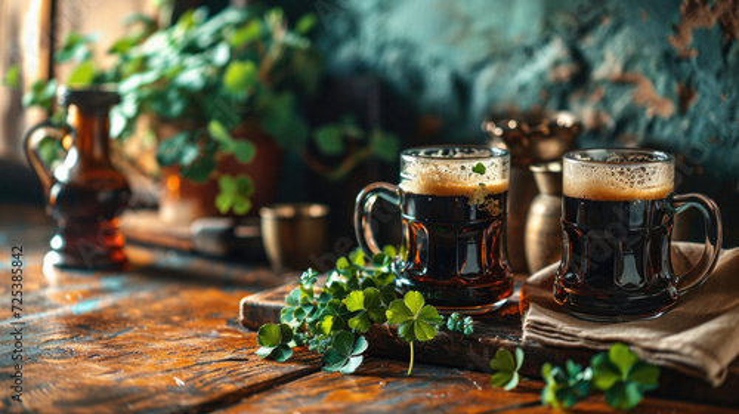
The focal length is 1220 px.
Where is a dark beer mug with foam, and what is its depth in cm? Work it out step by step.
Position in the image: (625, 235)
Edge pixels: (624, 320), (627, 150)
Size in the image = sqrt((627 - 624)^2 + (320 - 150)^2) = 170 px
Actual size ≈ 14.5 cm
Distance from the camera = focal length * actual size / size in the image = 1220 * 14.5 / 170 = 104.1 cm
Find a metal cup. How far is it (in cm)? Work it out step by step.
Position in the image: (293, 234)
Edge pixels: (272, 268), (312, 204)
Size in the image = sqrt((312 - 272)^2 + (268 - 204)^2) = 75 px
Actual size ≈ 8.3 cm
Distance from the camera = focal length * actual size / size in the image = 1220 * 8.3 / 75 = 135.0 cm
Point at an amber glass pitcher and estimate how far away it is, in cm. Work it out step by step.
Position in the image: (83, 182)
Edge pixels: (76, 89), (89, 268)
Size in the image = sqrt((89 - 76)^2 + (268 - 89)^2) = 179 px
Actual size ≈ 19.9 cm
Distance from the camera = focal length * actual size / size in the image = 1220 * 19.9 / 179 = 135.6 cm
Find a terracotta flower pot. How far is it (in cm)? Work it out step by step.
Position in the image: (204, 194)
Edge pixels: (160, 201), (281, 154)
Size in the image = sqrt((281 - 160)^2 + (201 - 154)^2) = 130 px
Actual size ≈ 15.6 cm
Distance from the camera = focal length * actual size / size in the image = 1220 * 15.6 / 130 = 146.4 cm
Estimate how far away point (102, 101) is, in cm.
135.3
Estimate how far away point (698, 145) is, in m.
1.238
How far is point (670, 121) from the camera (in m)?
1.258
